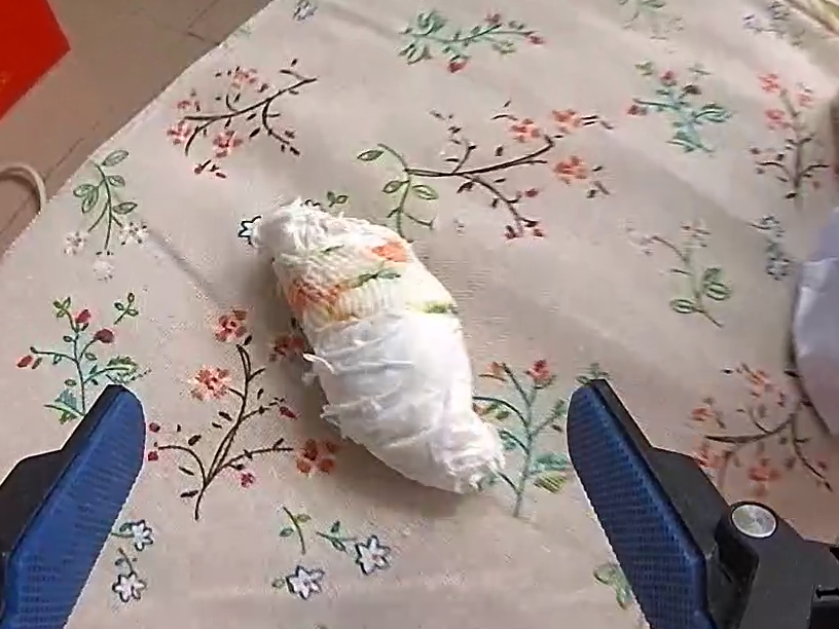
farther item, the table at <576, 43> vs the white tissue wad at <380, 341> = the table
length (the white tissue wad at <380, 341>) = 7 cm
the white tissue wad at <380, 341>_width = 4 cm
